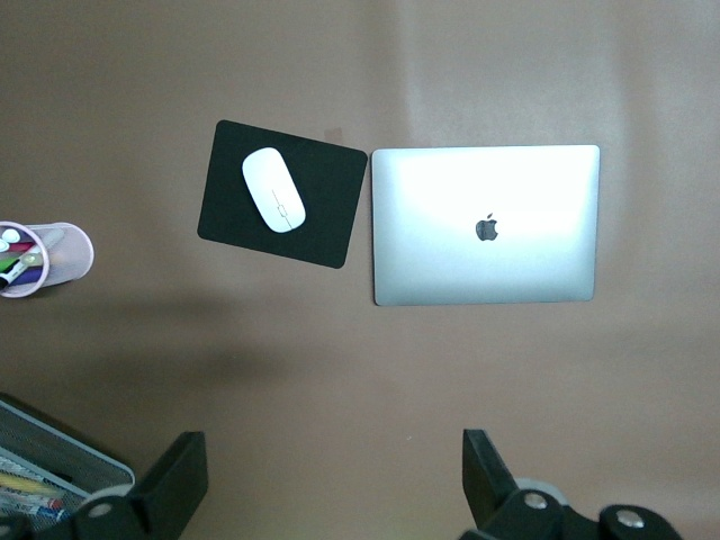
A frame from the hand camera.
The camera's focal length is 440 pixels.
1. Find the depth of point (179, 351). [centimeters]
I'd say 62.6 cm.
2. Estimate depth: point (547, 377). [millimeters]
Roughly 625 mm.
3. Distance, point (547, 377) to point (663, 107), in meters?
Roughly 0.395 m.
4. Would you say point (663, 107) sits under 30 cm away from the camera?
no
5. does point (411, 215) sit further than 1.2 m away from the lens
no
